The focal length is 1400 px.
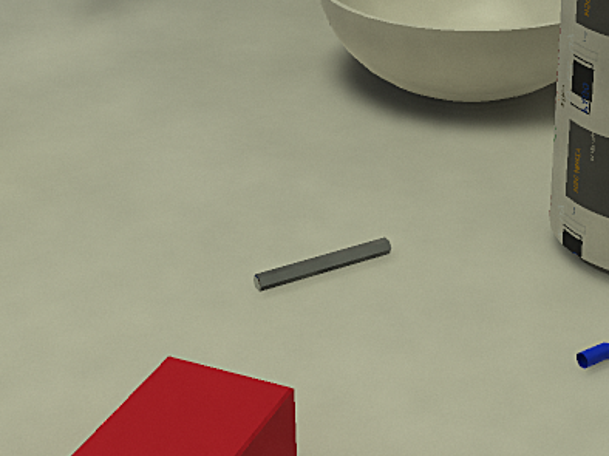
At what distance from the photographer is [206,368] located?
44.5cm

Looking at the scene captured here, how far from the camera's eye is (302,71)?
2.445 ft

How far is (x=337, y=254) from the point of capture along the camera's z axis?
0.561 m

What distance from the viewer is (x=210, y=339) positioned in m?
0.521

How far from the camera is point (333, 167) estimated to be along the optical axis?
643 mm

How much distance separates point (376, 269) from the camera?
0.562 metres

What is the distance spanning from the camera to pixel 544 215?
0.597 meters
